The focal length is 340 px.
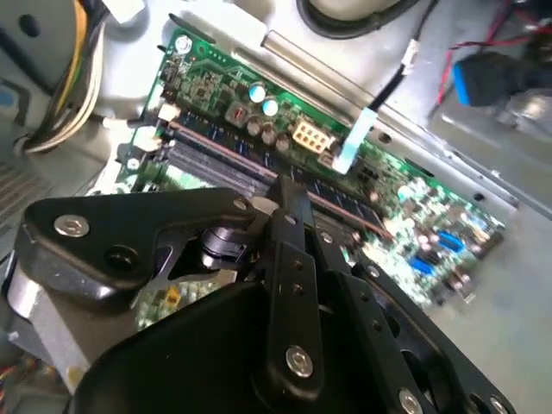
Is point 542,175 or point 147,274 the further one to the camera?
point 542,175

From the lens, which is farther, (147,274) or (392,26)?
(392,26)

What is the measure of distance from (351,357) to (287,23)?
0.555ft

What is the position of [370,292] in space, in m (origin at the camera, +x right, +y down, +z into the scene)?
(0.026, 0.024, 0.095)

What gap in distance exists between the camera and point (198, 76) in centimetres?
17.8

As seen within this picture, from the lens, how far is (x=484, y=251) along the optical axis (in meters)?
0.241

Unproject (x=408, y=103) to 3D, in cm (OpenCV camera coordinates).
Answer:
(8.1, -6.3, 20.7)

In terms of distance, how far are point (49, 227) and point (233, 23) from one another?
14.6cm

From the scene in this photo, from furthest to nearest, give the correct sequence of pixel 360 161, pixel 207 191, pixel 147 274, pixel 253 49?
pixel 360 161, pixel 253 49, pixel 207 191, pixel 147 274

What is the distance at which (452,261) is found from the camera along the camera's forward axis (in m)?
0.248

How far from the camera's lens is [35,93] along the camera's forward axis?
186 millimetres

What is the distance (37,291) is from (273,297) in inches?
1.88

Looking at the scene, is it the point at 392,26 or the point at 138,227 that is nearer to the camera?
the point at 138,227

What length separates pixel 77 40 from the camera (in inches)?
6.63

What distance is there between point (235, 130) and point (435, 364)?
14.1 cm

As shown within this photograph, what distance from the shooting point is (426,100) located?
0.207 meters

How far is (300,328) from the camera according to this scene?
0.231 feet

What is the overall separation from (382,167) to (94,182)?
0.169 m

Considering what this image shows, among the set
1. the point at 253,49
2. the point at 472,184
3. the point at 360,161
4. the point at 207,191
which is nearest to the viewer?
the point at 207,191

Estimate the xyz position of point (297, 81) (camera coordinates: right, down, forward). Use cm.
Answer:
(1.2, -7.0, 19.2)

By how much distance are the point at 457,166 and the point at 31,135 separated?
25.8 centimetres

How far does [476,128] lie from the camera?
17.0 cm

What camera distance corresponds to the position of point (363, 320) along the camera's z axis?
0.265 feet
